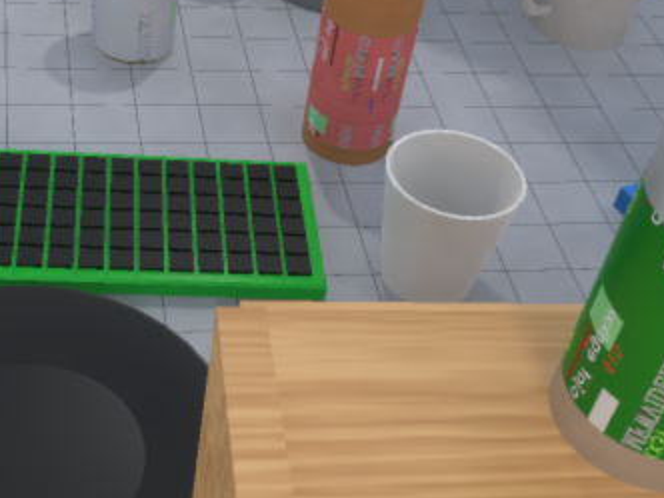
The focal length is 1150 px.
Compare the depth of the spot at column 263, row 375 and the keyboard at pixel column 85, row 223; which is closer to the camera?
the spot at column 263, row 375
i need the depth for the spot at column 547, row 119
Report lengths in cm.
94.8 cm
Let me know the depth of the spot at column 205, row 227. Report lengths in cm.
75.9 cm
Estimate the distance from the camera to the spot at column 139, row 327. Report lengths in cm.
68.1 cm
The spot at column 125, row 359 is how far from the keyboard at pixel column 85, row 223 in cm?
11.6 cm
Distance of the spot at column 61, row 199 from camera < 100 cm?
yes
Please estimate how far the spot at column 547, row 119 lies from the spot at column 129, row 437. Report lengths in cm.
47.3 cm
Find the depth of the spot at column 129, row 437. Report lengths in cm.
63.5 cm
